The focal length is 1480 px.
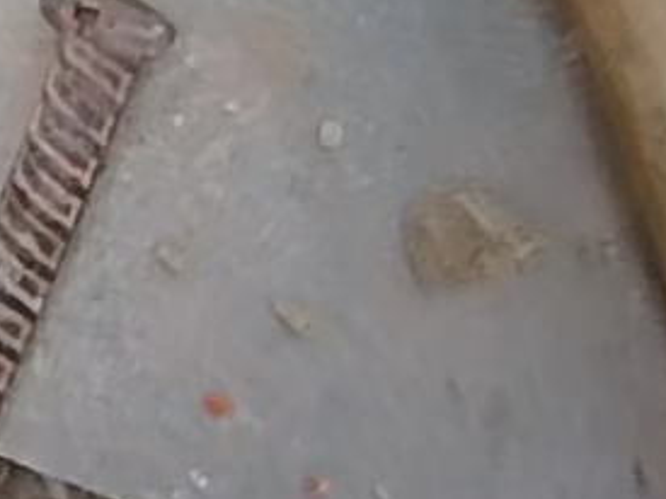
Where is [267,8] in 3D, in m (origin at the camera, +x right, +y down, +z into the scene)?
(-0.014, -0.052, 0.320)

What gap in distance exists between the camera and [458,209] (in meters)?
0.319

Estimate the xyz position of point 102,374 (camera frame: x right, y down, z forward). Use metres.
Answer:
(-0.050, 0.027, 0.331)

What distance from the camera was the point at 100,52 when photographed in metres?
0.302

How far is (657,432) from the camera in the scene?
334 millimetres

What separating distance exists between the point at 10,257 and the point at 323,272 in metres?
0.065

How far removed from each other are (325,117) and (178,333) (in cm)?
5.7

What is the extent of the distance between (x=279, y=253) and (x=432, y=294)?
35 mm

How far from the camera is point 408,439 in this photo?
1.095 ft

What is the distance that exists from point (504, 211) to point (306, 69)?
5.3 centimetres

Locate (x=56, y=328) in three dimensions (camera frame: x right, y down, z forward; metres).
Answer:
(-0.060, 0.017, 0.330)

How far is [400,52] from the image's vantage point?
32.1 centimetres

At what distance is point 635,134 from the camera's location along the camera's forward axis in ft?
0.982

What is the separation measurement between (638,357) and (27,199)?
0.448 feet

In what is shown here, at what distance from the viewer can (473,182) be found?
0.321 meters

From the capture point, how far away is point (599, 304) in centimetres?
32.8

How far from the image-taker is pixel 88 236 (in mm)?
327
